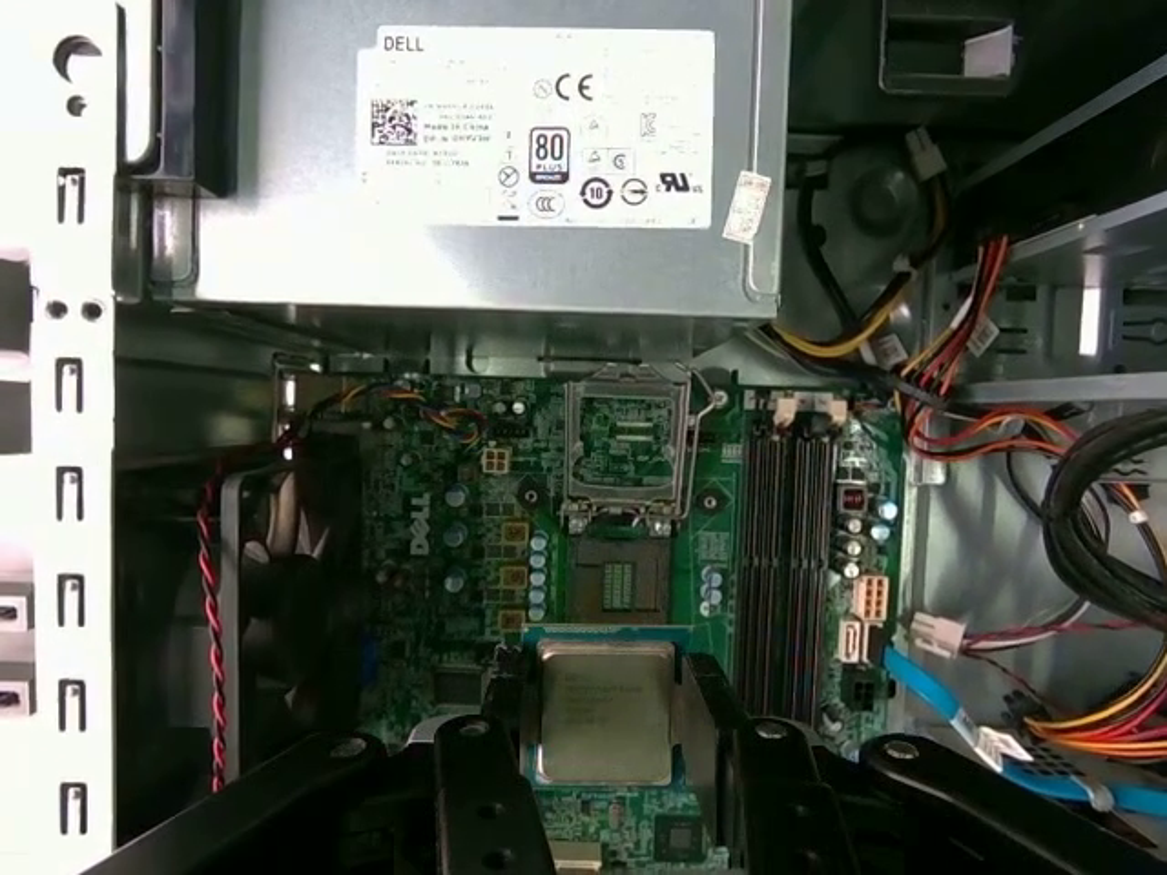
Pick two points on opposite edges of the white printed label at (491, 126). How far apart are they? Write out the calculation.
Physical size ~ 7.8 cm
Opposite edges: (356, 124), (711, 130)
Size in pixels = sqrt((711 - 356)**2 + (130 - 124)**2) = 355 px
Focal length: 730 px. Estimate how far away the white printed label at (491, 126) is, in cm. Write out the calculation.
Depth = focal length * physical size / size in pixels = 730 * 7.8 / 355 = 16.0 cm
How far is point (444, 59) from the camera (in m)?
0.156
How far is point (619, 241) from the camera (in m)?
0.158
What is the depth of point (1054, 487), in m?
0.262
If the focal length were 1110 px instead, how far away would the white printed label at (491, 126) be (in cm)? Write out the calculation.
Depth = focal length * physical size / size in pixels = 1110 * 7.8 / 355 = 24.4 cm
